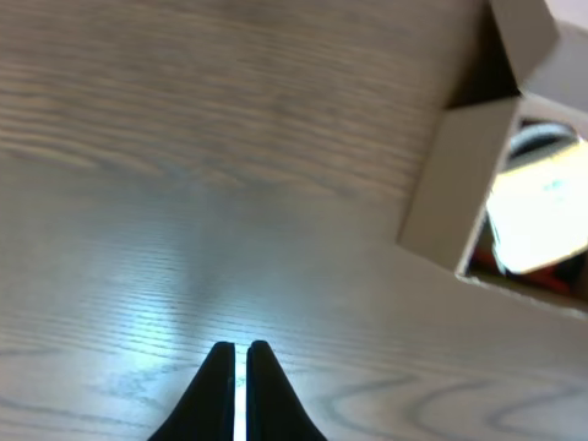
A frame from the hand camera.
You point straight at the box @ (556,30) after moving 21 cm right and 7 cm up.
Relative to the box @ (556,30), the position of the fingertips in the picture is lower.
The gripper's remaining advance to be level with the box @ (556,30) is 22 cm.
